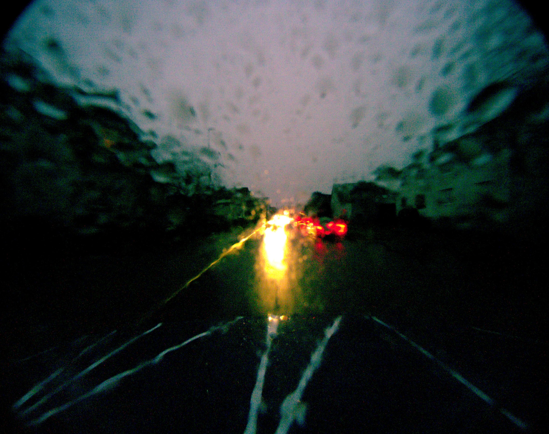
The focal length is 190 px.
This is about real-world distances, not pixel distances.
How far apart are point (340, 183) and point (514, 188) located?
35231 mm

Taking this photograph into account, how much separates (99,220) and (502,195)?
24.0m

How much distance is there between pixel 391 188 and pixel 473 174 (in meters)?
30.6

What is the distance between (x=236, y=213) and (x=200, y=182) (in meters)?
39.5

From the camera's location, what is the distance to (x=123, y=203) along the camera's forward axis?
11219 mm

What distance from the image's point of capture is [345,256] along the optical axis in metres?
7.96

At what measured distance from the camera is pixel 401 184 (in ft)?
85.7

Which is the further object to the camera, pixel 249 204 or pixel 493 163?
pixel 249 204

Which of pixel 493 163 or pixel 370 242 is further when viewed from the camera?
pixel 493 163

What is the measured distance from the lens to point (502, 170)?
12623 millimetres

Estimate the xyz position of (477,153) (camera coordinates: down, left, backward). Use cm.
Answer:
(-493, -1533, -1460)

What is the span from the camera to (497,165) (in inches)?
509

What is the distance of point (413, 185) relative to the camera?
2303 cm

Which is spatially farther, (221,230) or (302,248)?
(221,230)

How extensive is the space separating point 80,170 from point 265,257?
9330mm

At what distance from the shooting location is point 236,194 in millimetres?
53340

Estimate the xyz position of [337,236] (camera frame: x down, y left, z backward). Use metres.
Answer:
(1.04, -3.80, -11.81)

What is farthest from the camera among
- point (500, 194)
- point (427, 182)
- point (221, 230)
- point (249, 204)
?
point (249, 204)

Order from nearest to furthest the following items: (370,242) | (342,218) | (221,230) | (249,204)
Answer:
(370,242), (221,230), (342,218), (249,204)

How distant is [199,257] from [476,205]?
1968 cm

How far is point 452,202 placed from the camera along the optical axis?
17218 millimetres

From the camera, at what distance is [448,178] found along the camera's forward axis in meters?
17.5

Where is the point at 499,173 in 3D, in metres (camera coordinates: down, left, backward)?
(-3.03, -14.92, -12.85)
